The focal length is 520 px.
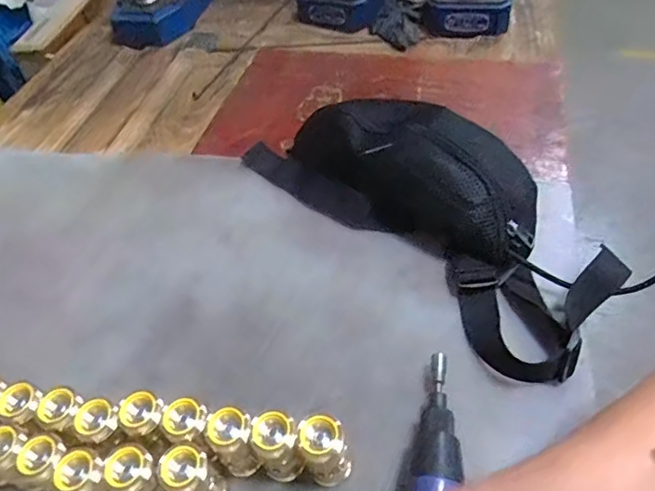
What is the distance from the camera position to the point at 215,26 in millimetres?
888

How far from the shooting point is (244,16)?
0.898 meters

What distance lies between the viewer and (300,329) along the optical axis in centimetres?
47.1

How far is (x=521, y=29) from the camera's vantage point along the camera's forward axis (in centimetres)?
79.5

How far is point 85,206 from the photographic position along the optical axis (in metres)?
0.578

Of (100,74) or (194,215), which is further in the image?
(100,74)

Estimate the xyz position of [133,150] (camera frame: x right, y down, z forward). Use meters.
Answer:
(-0.252, -0.124, 0.678)

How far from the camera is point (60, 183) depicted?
23.99 inches

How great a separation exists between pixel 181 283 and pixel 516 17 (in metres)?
0.650

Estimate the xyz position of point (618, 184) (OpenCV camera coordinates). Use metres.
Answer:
(0.820, -0.172, 1.475)

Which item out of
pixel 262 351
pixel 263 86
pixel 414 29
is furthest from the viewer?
pixel 414 29

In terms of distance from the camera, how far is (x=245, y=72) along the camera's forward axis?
2.408 feet

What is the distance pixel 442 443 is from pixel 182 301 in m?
0.269

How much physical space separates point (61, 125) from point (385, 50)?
48.4 cm

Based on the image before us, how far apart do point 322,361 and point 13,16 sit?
1.404 meters

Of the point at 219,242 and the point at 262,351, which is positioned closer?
the point at 262,351

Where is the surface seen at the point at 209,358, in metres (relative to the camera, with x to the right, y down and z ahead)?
(-0.104, 0.100, 0.463)

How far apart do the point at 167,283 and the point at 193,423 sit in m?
0.175

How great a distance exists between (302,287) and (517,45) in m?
0.515

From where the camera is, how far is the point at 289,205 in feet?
1.839

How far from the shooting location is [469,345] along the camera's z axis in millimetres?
437

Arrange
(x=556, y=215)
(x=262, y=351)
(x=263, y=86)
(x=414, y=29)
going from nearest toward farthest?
1. (x=262, y=351)
2. (x=556, y=215)
3. (x=263, y=86)
4. (x=414, y=29)

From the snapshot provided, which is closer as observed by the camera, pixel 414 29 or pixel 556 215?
pixel 556 215
